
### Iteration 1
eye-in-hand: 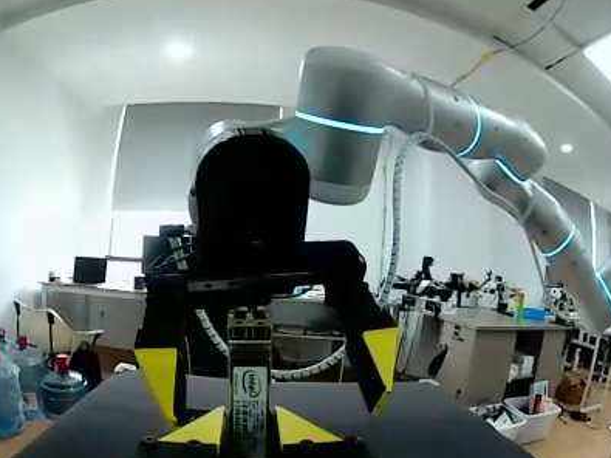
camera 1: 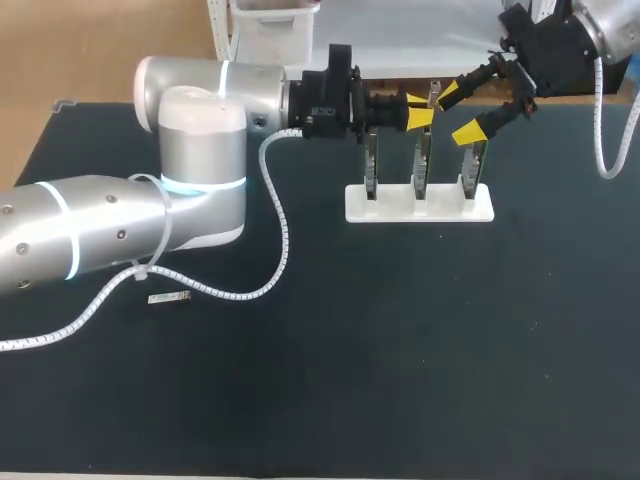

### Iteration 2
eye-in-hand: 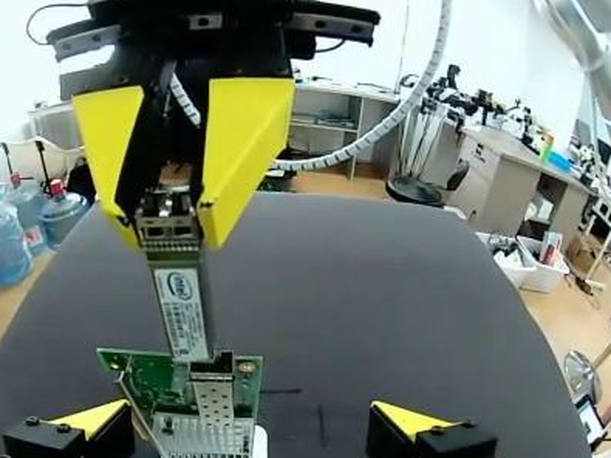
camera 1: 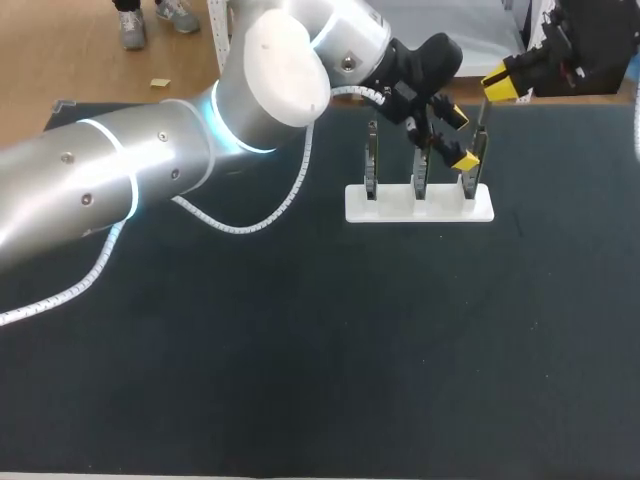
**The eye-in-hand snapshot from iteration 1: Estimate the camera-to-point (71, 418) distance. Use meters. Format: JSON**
{"result_m": 0.3}

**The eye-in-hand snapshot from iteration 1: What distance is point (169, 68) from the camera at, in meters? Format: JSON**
{"result_m": 2.3}

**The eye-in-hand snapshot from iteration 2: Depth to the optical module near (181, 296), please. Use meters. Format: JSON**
{"result_m": 0.1}

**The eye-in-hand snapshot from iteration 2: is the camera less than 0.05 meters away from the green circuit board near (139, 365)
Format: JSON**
{"result": false}

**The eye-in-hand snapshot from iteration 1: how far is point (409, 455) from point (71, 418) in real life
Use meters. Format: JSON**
{"result_m": 0.5}

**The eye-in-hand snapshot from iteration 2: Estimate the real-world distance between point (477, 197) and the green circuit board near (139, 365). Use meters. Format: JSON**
{"result_m": 2.0}

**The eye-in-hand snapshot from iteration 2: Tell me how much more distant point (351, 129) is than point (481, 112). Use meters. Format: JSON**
{"result_m": 0.7}

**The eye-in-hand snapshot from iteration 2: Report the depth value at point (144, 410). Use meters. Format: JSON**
{"result_m": 0.1}

